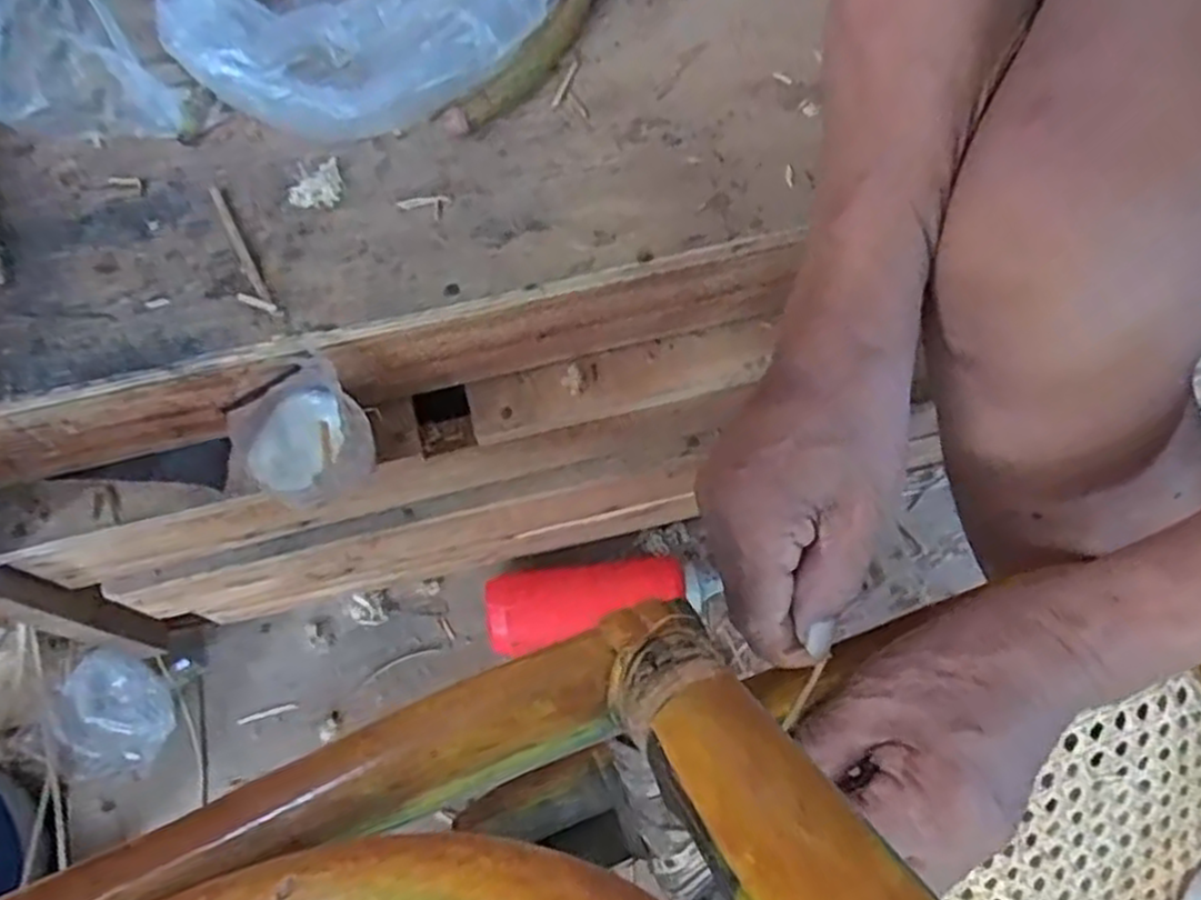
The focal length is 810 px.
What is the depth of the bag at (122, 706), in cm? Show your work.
Edge pixels: (103, 647), (103, 780)
True span ≈ 8.7 cm
Span in pixels = 780 - 647 = 133 px
Distance = focal length · true span / span in pixels = 810 · 8.7 / 133 = 53.0 cm
